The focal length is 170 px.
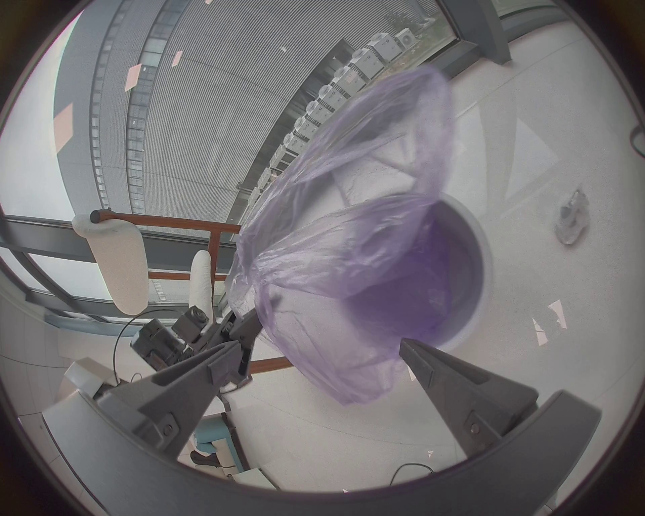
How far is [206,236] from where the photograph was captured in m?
0.834

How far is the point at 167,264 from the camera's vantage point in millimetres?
650

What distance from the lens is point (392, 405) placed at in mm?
377

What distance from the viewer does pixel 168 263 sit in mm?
652

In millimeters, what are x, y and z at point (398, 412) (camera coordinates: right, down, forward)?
(215, 426, 361)

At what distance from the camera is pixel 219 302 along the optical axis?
1704mm

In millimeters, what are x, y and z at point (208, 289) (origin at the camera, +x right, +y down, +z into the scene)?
(-228, 62, 309)

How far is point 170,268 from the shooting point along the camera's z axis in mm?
670

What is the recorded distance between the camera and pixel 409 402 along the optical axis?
1.134 feet

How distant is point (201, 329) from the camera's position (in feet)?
0.559

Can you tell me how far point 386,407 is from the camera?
0.388m

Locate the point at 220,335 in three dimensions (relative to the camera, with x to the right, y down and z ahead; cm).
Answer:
(-11.8, 8.9, 17.5)

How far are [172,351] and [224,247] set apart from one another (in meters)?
0.820
